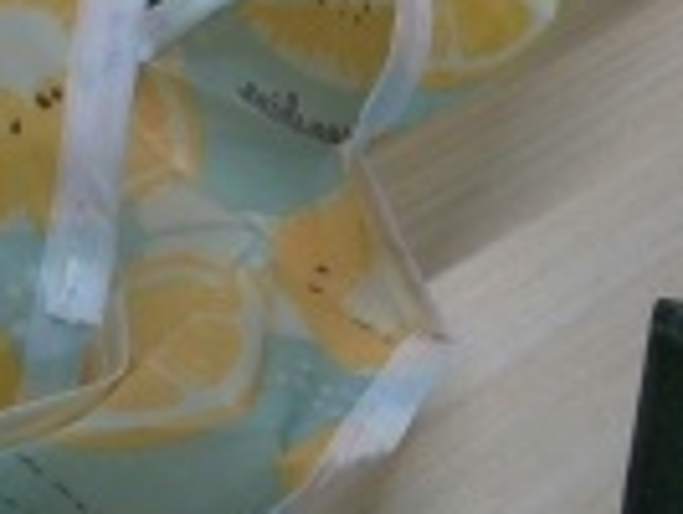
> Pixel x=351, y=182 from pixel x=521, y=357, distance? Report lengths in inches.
1.5 inches
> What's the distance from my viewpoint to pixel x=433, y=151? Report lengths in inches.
7.9 inches
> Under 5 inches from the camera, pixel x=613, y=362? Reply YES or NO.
NO
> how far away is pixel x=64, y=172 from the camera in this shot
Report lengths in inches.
5.8 inches
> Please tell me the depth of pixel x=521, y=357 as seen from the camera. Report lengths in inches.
7.0 inches
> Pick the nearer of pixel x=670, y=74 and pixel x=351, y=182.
pixel x=351, y=182
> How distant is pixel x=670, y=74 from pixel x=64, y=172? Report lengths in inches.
4.9 inches
